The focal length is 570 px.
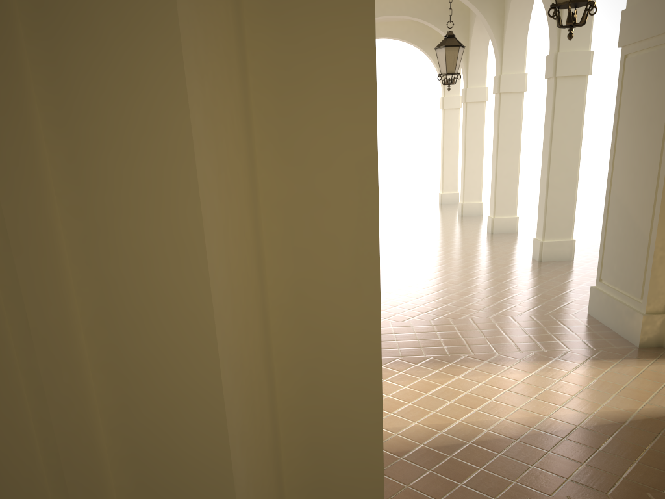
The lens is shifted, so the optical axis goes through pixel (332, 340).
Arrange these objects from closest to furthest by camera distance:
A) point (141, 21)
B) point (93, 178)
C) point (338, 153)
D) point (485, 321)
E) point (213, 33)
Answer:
point (141, 21), point (93, 178), point (213, 33), point (338, 153), point (485, 321)

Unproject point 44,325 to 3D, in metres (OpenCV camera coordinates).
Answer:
(-0.57, -0.03, 1.12)

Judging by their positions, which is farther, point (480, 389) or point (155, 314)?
point (480, 389)

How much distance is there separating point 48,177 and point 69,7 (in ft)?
1.05

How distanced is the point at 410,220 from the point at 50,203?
722 inches

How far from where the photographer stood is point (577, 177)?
11489 millimetres

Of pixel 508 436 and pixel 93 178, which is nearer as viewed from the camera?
pixel 93 178

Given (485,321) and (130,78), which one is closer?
(130,78)

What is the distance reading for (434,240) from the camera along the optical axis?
15.1 m

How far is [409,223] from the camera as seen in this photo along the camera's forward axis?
60.0ft

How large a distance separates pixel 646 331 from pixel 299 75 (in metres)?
6.47

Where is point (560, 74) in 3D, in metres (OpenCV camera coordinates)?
(4.35, -5.06, 10.83)

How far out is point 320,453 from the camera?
2.53 m

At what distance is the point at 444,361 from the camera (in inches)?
274

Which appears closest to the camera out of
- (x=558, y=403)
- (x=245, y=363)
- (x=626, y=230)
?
(x=245, y=363)

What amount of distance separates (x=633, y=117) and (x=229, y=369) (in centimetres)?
750

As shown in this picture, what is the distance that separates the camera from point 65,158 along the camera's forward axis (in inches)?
45.9

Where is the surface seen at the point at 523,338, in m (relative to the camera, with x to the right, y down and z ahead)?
(2.55, -0.02, 7.61)

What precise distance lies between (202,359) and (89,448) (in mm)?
326

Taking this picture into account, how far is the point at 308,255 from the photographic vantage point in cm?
224

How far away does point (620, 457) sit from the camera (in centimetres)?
477

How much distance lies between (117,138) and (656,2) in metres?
7.49

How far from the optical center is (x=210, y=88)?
4.40ft
